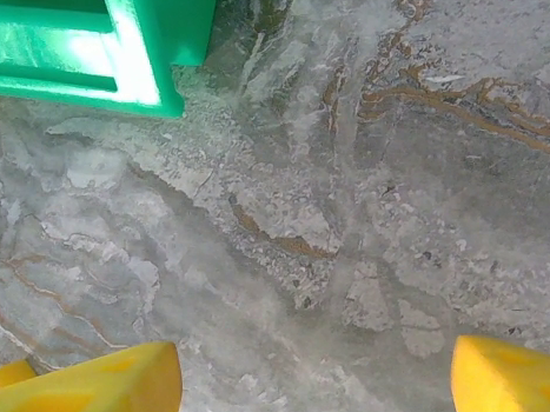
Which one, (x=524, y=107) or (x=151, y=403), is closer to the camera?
(x=151, y=403)

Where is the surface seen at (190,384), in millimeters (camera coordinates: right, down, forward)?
(-27, 57, 151)

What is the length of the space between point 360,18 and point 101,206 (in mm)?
111

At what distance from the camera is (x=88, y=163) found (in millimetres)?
172

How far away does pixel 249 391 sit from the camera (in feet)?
0.47

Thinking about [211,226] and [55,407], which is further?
[211,226]

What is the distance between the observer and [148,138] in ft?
0.55

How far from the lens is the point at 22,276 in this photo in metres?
0.17

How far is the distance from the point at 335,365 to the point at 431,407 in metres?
0.03

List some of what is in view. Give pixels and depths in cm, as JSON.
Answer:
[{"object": "grey marbled tabletop", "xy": [428, 199], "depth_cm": 13.4}]

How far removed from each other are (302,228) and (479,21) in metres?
0.09

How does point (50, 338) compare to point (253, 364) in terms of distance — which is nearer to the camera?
point (253, 364)

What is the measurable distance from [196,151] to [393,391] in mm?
99

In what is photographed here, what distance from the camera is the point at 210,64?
16.2 centimetres

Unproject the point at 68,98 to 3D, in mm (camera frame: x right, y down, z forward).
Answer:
(-61, -32, 140)

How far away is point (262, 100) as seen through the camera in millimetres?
154

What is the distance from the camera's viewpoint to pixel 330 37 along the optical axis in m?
0.15

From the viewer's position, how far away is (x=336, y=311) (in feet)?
0.46
